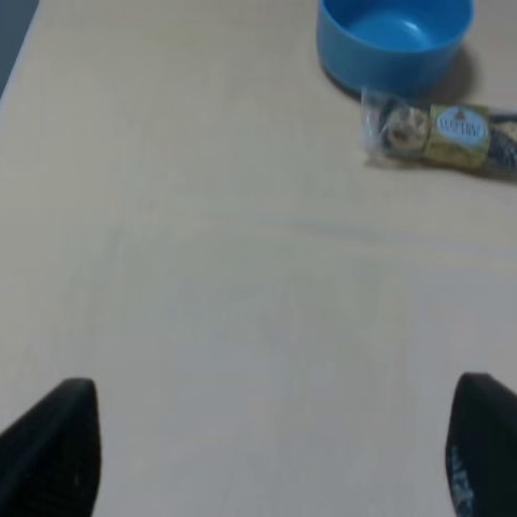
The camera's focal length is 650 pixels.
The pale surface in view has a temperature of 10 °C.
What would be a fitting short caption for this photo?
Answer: Blue bowl and wrapped snack on a pale surface
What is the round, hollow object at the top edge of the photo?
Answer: A bowl
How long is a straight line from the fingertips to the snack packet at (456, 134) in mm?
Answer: About 337 millimetres.
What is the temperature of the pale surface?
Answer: The pale surface is at 10 °C.
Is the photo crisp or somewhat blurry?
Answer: Somewhat blurry
